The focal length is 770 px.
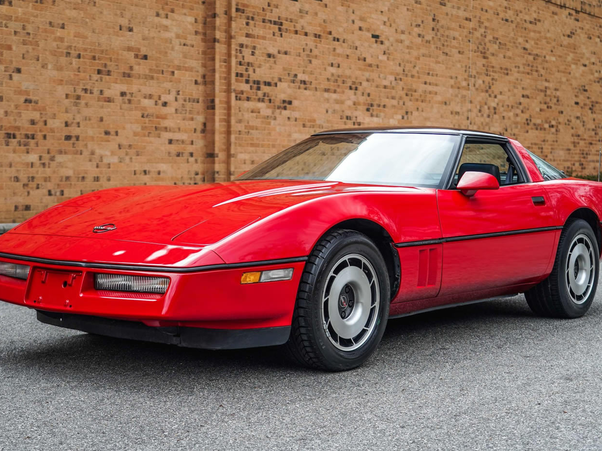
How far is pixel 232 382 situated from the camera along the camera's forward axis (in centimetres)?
361

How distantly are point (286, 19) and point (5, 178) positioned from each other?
6.23 metres

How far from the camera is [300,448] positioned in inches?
108

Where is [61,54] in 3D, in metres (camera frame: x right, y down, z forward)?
(-3.78, -2.70, 12.23)

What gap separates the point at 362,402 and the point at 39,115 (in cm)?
1009

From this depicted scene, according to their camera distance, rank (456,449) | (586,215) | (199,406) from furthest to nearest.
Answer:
(586,215) > (199,406) > (456,449)

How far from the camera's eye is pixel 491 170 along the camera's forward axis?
16.9 ft

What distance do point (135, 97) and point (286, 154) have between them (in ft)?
27.8

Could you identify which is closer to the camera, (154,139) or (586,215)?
(586,215)

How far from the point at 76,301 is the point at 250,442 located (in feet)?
3.60

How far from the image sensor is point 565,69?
22.8m

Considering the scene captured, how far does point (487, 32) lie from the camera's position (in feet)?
65.3

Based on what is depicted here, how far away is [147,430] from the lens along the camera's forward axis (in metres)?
2.92

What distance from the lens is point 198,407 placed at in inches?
127

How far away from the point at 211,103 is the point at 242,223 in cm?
1092

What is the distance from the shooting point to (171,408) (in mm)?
3204

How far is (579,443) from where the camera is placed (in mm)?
2816

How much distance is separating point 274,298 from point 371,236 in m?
0.84

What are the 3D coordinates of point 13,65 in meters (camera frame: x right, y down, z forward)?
(-4.37, -2.43, 11.77)

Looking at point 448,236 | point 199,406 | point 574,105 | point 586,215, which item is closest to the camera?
point 199,406

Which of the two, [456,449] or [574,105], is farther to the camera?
[574,105]

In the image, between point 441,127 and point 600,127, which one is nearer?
point 441,127

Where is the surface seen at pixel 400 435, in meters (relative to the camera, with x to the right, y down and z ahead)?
(0.37, 0.79, 2.90)
